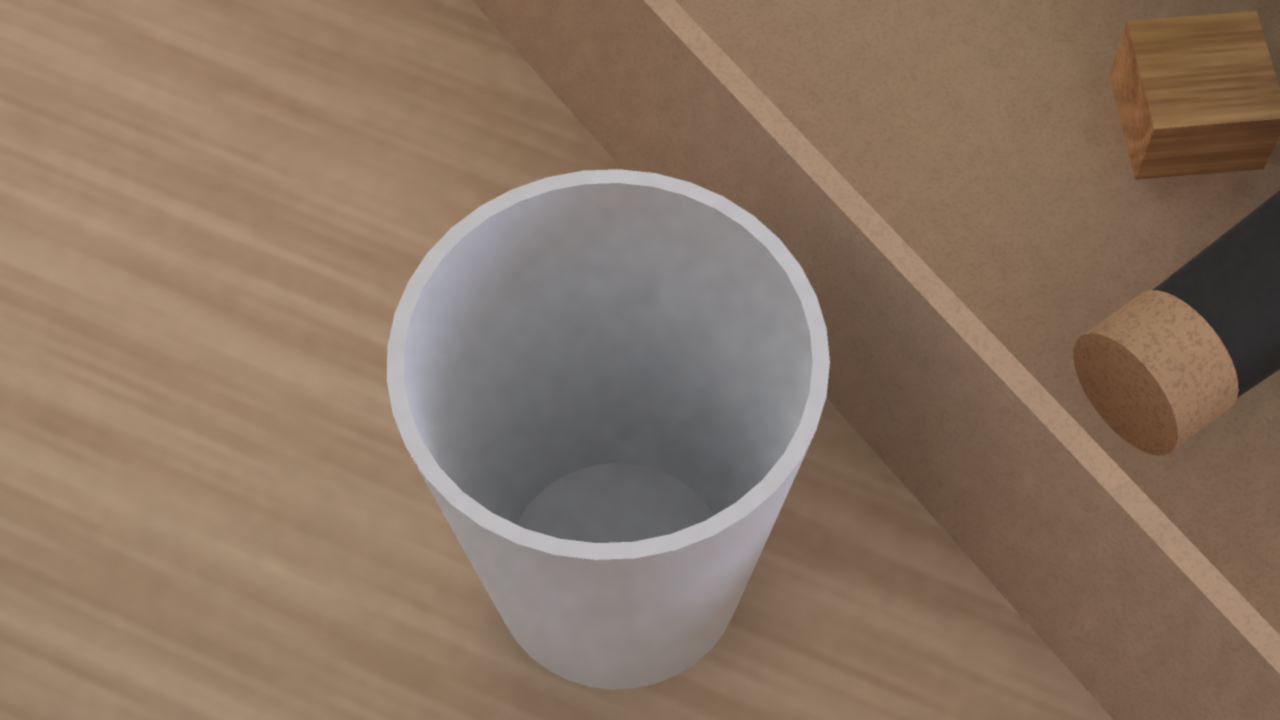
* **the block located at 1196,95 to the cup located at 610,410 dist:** 6 in
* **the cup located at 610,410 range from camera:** 17 in
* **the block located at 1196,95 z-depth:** 18 in
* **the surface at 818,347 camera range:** 14 in
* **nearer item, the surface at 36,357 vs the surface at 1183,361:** the surface at 1183,361
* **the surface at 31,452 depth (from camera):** 18 in
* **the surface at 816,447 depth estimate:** 18 in
